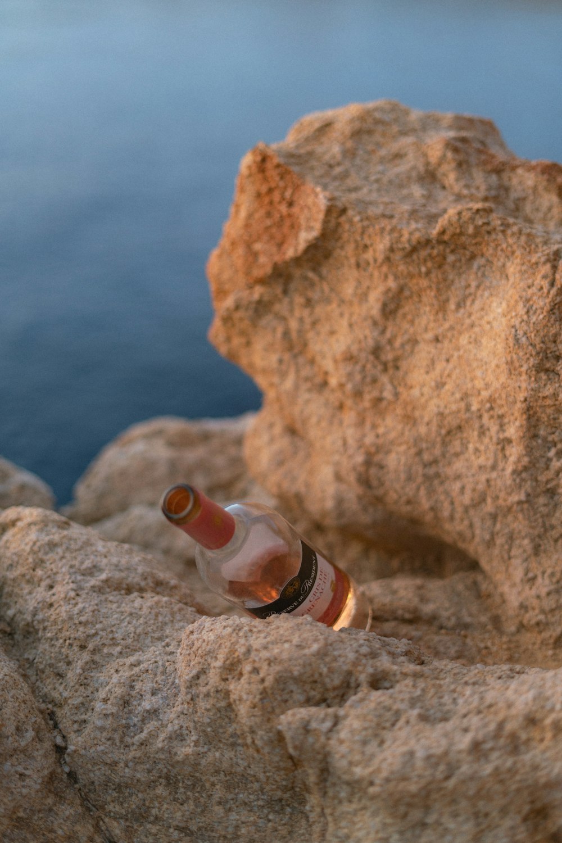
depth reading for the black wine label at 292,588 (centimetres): 95.6
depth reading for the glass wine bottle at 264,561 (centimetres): 98.4
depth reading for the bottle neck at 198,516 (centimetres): 90.1
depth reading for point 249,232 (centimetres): 122.5
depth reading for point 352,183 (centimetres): 114.3
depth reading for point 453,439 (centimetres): 108.0
